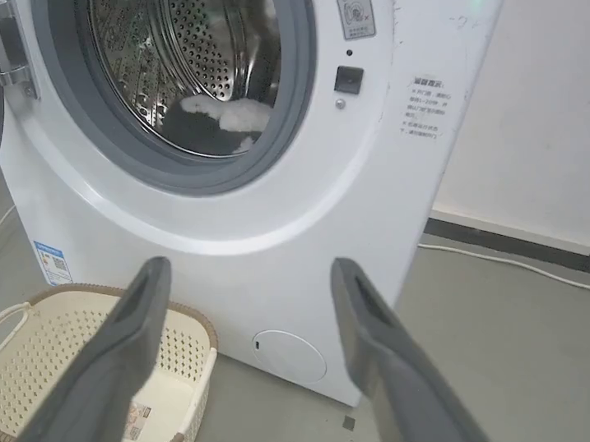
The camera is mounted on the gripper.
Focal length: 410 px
Give me the difference in range between pixel 449,318 and pixel 338,234, the first being farther. Reply in plain English. -> 0.365 m more distance.
Give me the difference in range between pixel 262,369 and pixel 297,101, the first being farther. Reply in plain English. -> 0.225 m more distance.
Give me the difference in range between pixel 100,260 and pixel 53,84, the first being farther. Reply in plain English. -> 0.132 m more distance.
